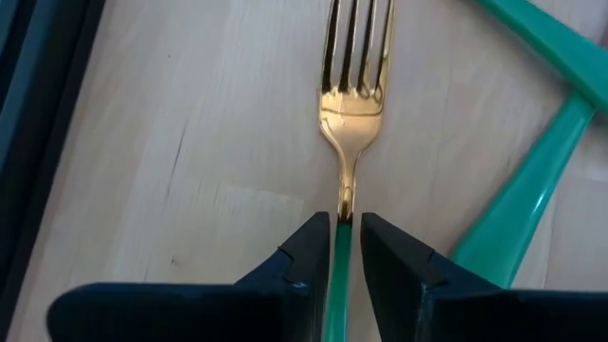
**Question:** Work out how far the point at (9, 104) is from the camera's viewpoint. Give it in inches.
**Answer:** Approximately 4.0 in.

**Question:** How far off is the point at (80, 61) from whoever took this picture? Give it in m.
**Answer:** Approximately 0.120 m.

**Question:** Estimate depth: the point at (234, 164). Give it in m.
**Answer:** Approximately 0.117 m.

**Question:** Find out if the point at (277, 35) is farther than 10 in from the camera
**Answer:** No.

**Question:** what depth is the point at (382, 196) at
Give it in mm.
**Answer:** Approximately 114 mm.

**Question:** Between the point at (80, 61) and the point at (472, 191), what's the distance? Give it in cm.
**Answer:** Approximately 16.0 cm.

